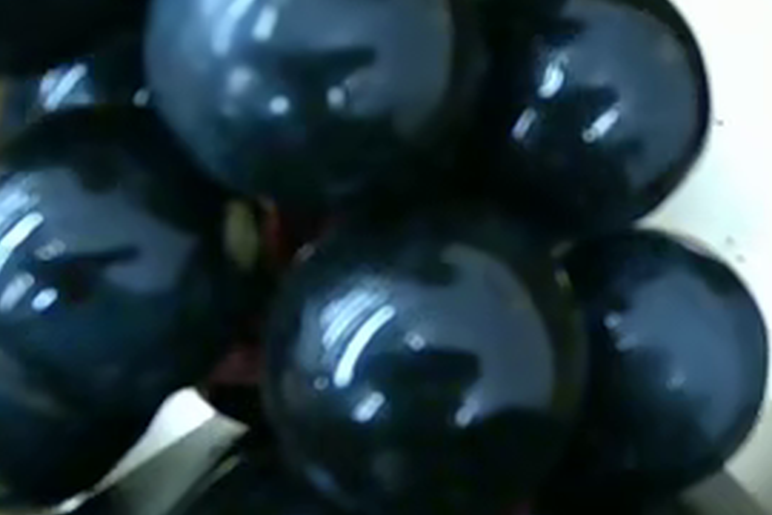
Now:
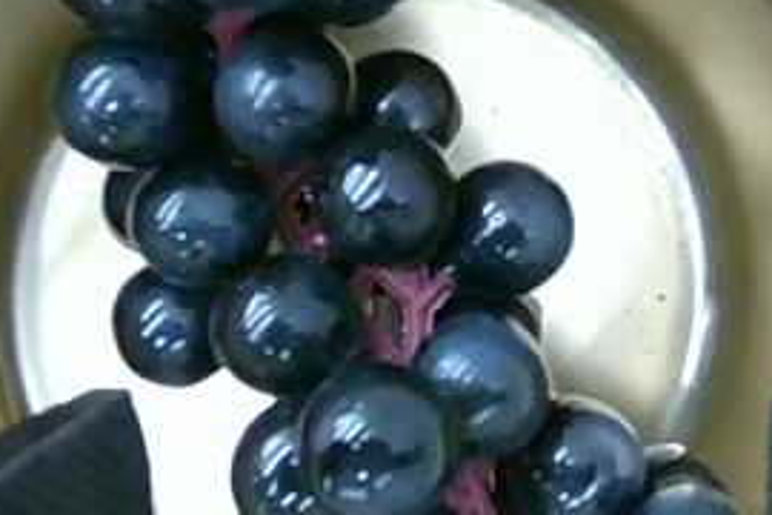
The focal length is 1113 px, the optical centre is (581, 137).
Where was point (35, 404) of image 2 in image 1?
out of view
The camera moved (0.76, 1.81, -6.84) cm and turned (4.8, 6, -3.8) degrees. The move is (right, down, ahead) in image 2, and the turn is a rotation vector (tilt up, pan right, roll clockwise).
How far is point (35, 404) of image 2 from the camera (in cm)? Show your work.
Match in image 1: out of view, so can't triangulate
Estimated depth ~ 18.4 cm
